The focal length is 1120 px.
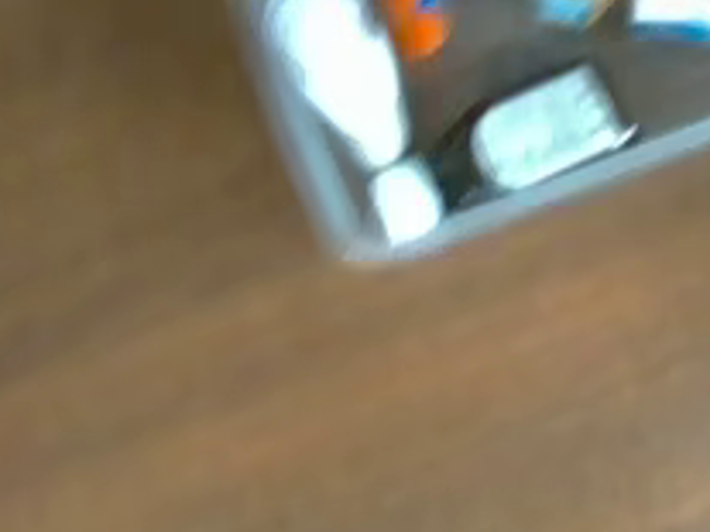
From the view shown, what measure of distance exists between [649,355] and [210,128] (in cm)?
22.1

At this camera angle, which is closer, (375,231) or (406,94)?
(375,231)

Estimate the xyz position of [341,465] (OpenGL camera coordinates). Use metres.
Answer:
(-0.005, -0.085, -0.483)

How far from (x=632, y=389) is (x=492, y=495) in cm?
7.6

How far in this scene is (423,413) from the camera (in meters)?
0.483

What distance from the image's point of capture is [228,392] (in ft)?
1.613

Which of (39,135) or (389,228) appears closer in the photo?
(389,228)

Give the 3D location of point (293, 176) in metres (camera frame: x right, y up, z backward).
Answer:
(-0.027, 0.041, -0.503)

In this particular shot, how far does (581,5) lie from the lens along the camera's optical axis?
47.6 centimetres

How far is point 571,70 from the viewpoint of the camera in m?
0.464

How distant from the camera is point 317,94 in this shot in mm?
412

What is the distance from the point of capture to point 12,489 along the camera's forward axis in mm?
493

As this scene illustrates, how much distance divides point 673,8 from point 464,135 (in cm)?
10.4

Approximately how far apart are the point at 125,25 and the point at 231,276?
0.429 feet

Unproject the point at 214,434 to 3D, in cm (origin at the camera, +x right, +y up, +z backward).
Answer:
(-6.0, -7.2, -48.9)

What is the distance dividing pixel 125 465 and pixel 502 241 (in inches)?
7.52

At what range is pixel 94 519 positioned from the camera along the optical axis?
19.23 inches

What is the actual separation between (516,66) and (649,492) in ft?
0.639

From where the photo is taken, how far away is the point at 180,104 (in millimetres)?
515

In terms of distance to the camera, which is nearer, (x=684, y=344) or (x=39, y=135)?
(x=684, y=344)

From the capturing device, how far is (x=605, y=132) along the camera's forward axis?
0.463 metres
